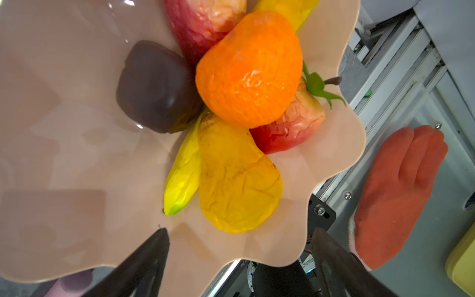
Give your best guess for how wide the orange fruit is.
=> 5.5 cm
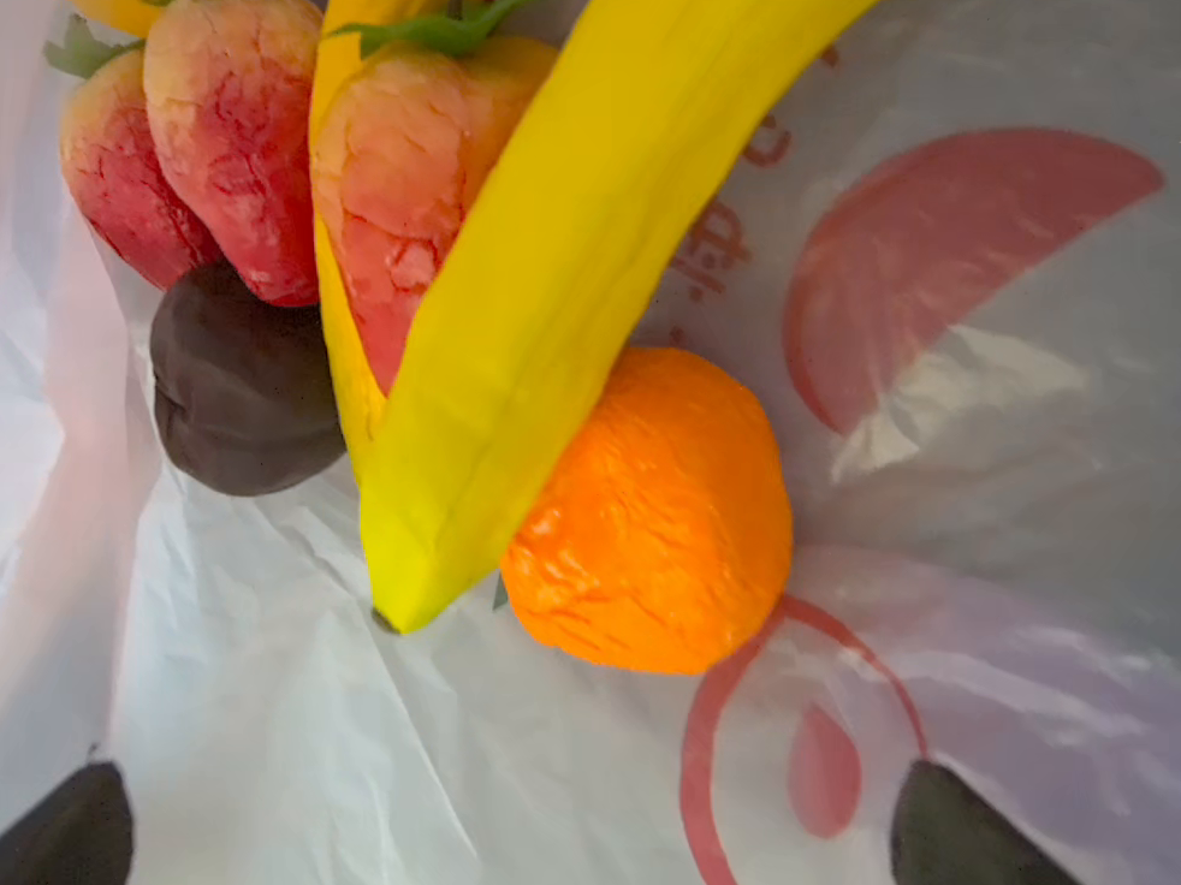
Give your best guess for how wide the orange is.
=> 4.4 cm
